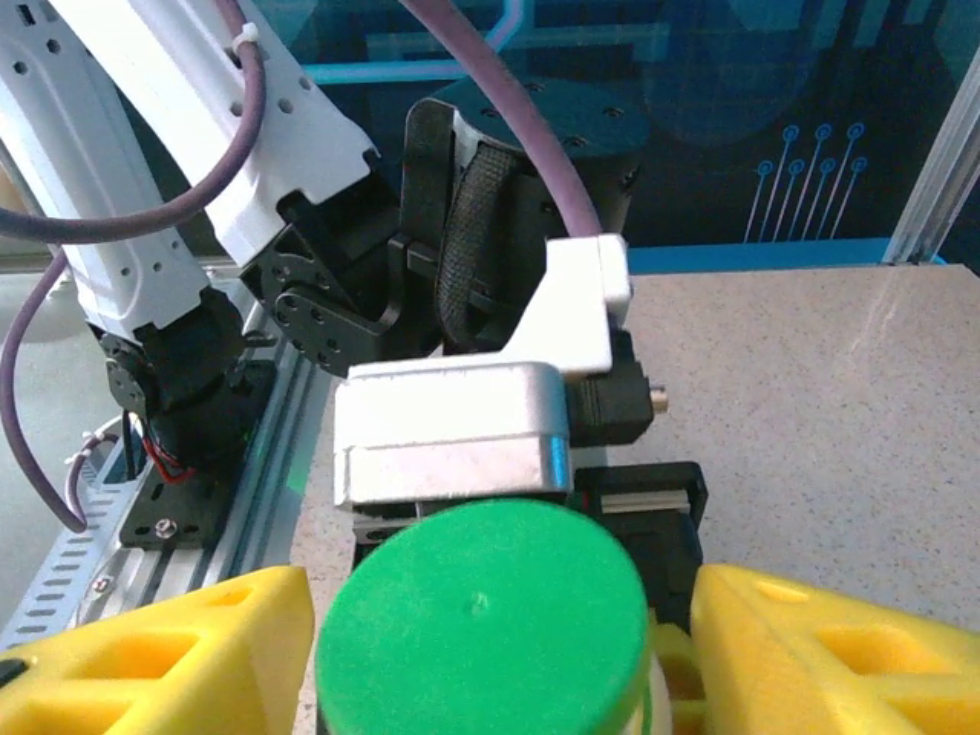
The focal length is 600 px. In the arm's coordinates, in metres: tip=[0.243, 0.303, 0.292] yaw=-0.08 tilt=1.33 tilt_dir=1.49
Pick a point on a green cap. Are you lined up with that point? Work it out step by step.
Green cap: at (495, 619)
Going straight down, the gripper lands at: (501, 596)
Gap right in the image ≈ -0.001 m
Gap up in the image ≈ -0.013 m
Image right, in the arm's axes = (cos(yaw), sin(yaw)) = (cos(-0.08), sin(-0.08)) = (0.997, -0.080)
Image up, in the arm's axes = (-sin(yaw), cos(yaw)) = (0.080, 0.997)
Move = gap right × image right + gap up × image up = -0.001 × (0.997, -0.080) + (-0.013) × (0.080, 0.997) = (-0.002, -0.013) m
Goal = tip + move = (0.243, 0.303) + (-0.002, -0.013) = (0.241, 0.290) m
Length of the move = √((-0.002)² + (-0.013)²) = 0.013 m
Lined up (within 0.02 m)? 0.013 < 0.02, so yes
